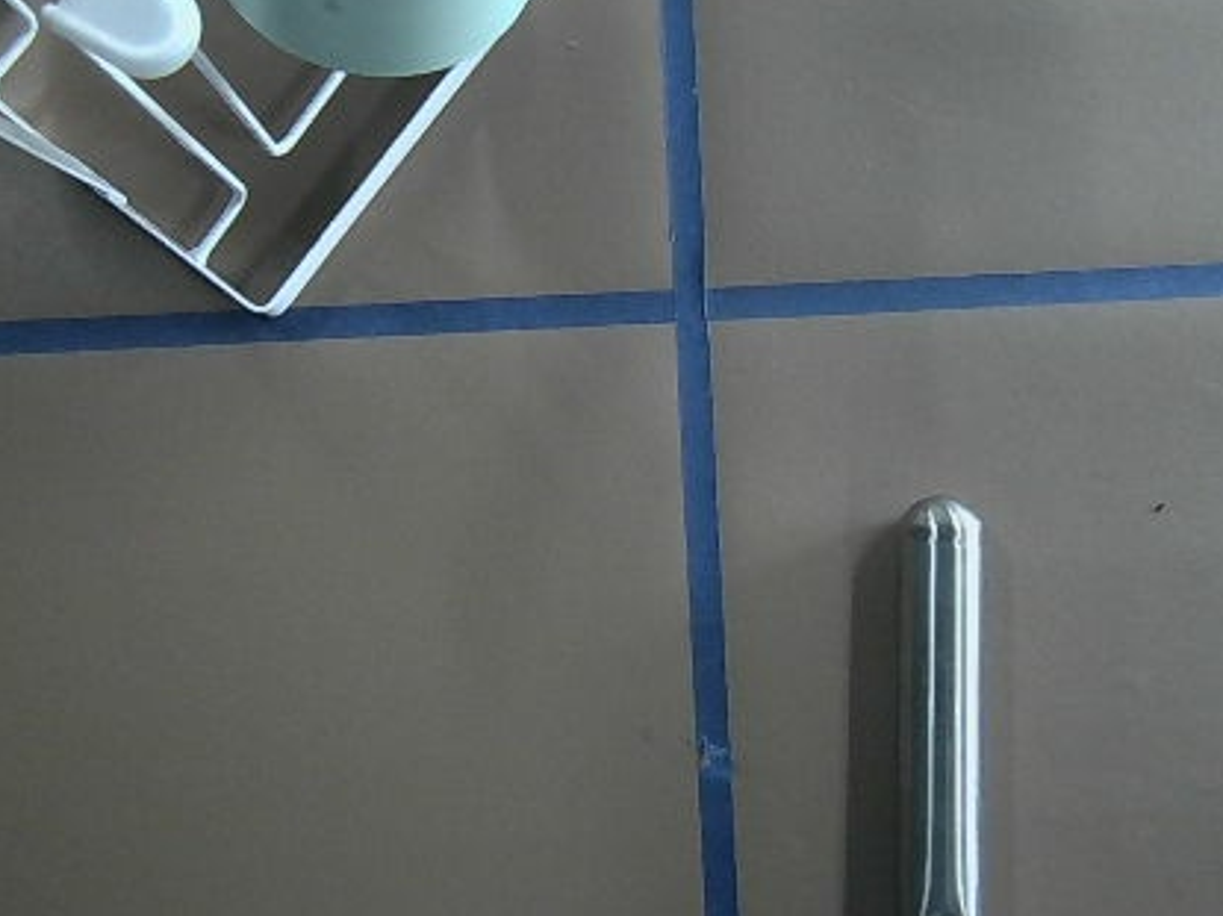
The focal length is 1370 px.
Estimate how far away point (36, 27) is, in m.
0.395
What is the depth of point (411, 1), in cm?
29.2
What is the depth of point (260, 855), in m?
0.400
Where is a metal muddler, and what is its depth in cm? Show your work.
Location: (941, 908)
Endpoints: (903, 829), (976, 829)
Size in pixels = 976 - 903 = 73 px
True size ≈ 2.1 cm
Depth = focal length · true size / size in pixels = 1370 · 2.1 / 73 = 39.4 cm
